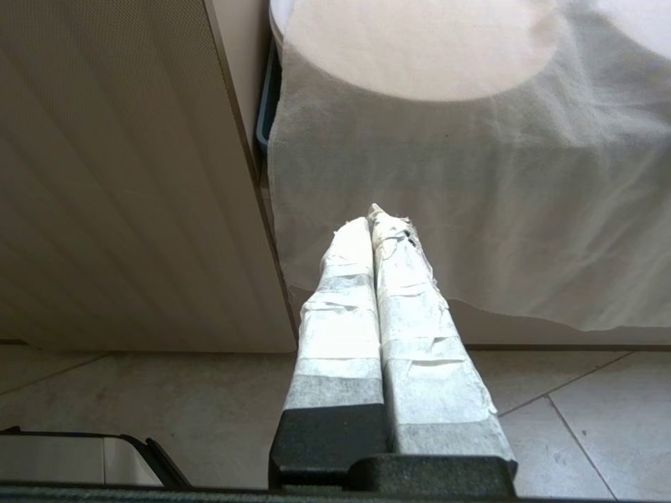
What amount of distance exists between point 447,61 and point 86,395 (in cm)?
72.0

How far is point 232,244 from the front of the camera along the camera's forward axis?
0.438 meters

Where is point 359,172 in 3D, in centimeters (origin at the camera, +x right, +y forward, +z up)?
(1.9, 36.3, 6.4)

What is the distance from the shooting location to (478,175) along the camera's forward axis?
1.200 ft

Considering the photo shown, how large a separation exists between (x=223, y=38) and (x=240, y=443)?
581mm

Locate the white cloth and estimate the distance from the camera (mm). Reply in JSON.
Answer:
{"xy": [514, 210], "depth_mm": 400}

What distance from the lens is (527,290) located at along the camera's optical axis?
517 millimetres

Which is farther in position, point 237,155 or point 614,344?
point 614,344

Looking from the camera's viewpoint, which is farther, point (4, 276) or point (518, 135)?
point (4, 276)

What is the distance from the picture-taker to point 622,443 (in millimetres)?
659

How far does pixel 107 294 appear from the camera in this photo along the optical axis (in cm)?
53.5

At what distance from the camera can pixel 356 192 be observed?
0.380m

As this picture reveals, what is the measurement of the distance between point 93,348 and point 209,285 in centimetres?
32.5

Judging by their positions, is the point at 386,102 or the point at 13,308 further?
the point at 13,308

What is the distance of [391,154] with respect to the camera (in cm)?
35.2

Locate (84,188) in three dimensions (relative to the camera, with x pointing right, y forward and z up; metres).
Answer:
(-0.208, 0.373, 0.052)

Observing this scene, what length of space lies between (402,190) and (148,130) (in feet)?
0.658

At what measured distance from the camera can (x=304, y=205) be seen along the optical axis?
0.393 meters
